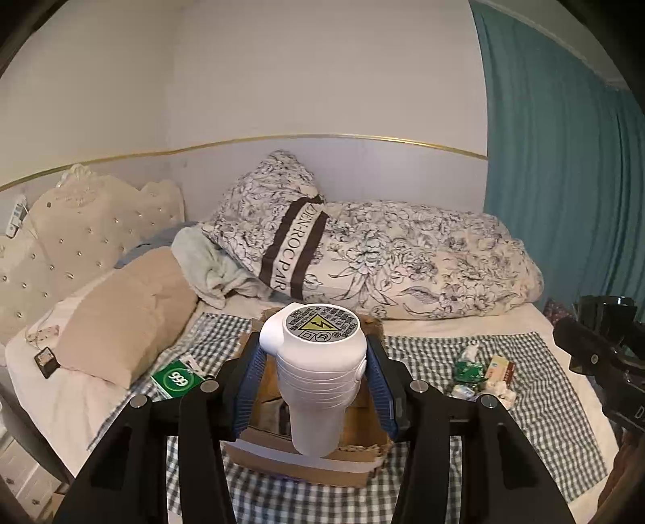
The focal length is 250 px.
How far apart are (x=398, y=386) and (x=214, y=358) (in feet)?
1.82

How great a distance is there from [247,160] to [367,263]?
1.10m

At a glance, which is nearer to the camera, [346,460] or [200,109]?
[346,460]

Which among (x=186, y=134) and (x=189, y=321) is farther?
(x=186, y=134)

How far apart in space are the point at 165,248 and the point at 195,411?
2.963ft

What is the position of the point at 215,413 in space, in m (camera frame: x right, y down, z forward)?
(-0.032, 0.044, 0.067)

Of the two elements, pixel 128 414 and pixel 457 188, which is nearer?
pixel 128 414

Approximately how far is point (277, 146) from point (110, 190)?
1.00 metres

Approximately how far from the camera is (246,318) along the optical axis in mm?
717

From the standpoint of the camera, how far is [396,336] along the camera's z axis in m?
0.63

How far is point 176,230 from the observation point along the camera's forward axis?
1358 millimetres

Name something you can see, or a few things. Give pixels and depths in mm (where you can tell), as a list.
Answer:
- cardboard box (321, 473): 247 mm
- checked cloth (536, 387)
- green packet (177, 379): 381 mm
- white appliance (319, 375): 92 mm
- floral pillow (282, 238): 697 mm

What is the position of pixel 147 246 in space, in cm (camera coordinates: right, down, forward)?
(-84.1, -15.4, 106.2)

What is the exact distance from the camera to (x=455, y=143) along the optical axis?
1.07 m

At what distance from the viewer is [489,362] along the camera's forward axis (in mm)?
493

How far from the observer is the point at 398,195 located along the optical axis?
1.27m

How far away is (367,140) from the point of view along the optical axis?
1184 mm

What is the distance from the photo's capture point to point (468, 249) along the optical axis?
791 millimetres
